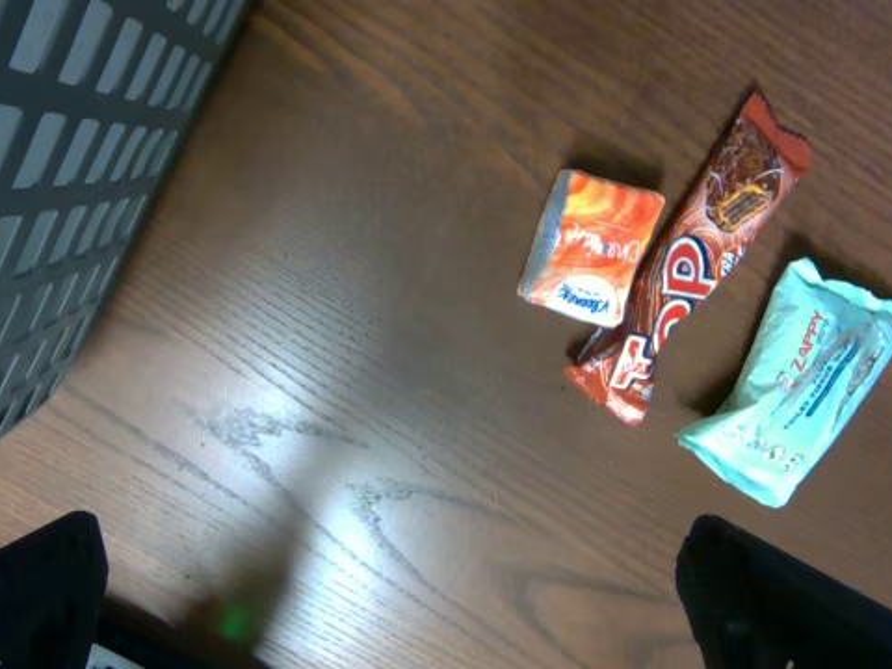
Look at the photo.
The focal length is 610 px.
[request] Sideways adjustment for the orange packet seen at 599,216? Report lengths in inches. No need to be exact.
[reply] 4 to the right
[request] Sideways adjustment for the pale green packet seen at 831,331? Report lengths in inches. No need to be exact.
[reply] 9 to the right
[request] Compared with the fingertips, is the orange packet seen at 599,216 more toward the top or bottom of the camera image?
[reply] top
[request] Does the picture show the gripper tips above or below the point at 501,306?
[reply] below
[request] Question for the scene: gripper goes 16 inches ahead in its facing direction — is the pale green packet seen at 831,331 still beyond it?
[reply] nope
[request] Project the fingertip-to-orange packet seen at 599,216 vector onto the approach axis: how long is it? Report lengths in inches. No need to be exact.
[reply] 9
